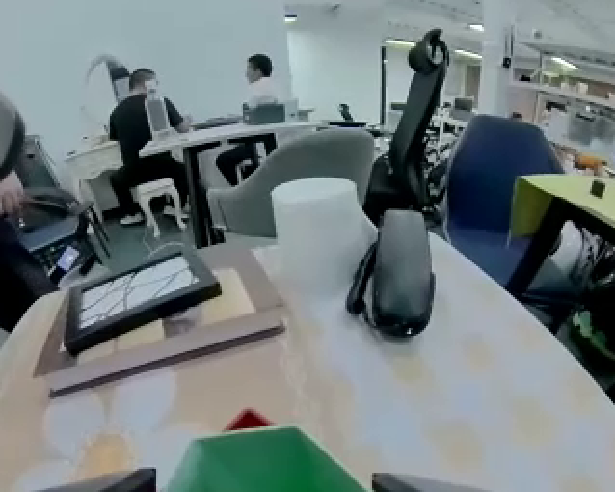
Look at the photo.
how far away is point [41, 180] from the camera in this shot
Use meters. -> 1.755 meters.
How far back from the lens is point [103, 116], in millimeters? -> 2131 millimeters.
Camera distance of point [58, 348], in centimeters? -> 20.0 centimeters.
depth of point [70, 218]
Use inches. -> 58.0 inches.
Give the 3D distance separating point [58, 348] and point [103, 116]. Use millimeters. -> 2719 millimeters.
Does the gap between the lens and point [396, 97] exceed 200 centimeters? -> Yes.
